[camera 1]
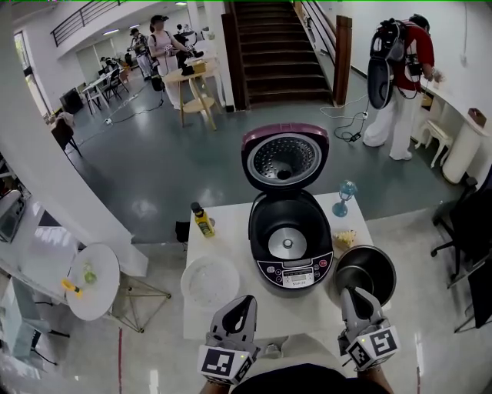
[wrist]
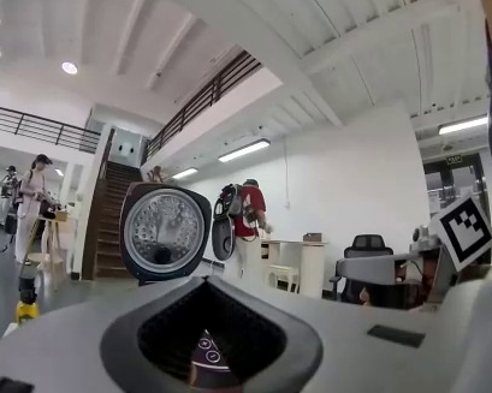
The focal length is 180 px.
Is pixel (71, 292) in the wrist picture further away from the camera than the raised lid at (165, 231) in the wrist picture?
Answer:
Yes
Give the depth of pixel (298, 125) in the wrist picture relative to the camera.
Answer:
The camera is 2.97 metres from pixel (298, 125) in the wrist picture.
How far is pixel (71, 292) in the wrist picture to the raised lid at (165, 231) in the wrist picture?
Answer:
That's roughly 1.87 metres.
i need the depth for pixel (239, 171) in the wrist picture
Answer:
Approximately 3.99 metres.
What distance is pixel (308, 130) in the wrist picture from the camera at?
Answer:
Roughly 2.96 metres from the viewpoint.
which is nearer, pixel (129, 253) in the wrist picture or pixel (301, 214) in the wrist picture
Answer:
Looks like pixel (129, 253) in the wrist picture.
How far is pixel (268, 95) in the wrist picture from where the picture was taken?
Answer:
It's about 1.97 metres away.
